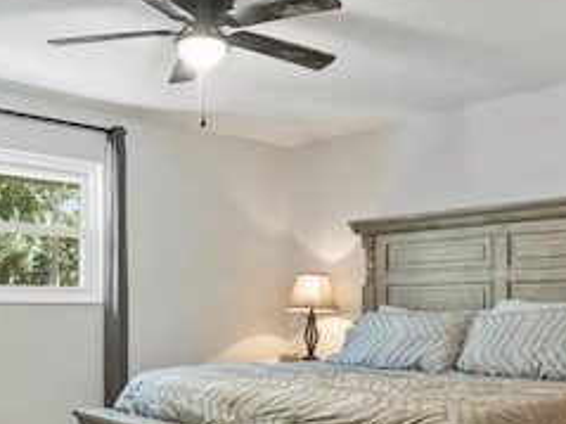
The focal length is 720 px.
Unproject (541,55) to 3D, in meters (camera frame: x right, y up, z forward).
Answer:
(1.30, 0.76, 3.97)

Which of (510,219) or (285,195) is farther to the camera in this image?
(285,195)

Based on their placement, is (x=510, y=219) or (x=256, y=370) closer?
(x=256, y=370)

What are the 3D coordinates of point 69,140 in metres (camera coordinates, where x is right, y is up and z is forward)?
(-1.37, 0.44, 4.60)

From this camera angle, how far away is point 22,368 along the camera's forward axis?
419cm

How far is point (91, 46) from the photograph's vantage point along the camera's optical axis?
12.1 feet

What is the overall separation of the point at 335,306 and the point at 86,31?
8.90ft

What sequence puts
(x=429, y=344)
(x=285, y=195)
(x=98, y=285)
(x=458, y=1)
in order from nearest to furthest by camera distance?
(x=458, y=1) < (x=429, y=344) < (x=98, y=285) < (x=285, y=195)

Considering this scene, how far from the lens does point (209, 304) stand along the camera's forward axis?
5.25m

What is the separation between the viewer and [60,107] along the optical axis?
15.0 feet

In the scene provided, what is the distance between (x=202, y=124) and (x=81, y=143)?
0.82 m

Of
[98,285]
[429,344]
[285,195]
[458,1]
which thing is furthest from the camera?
[285,195]

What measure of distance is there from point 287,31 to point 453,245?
181 centimetres

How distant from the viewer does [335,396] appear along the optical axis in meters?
2.67

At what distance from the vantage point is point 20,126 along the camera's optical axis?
4383 mm

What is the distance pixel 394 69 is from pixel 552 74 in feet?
2.93

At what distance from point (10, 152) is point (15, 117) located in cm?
21

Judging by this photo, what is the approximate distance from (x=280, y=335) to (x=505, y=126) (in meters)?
2.31

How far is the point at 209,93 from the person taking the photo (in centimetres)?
452

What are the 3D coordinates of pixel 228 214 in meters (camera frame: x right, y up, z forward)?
(-0.42, -0.04, 5.49)

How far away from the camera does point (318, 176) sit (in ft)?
19.0

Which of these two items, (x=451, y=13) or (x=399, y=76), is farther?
(x=399, y=76)

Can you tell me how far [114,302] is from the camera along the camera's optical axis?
14.9ft
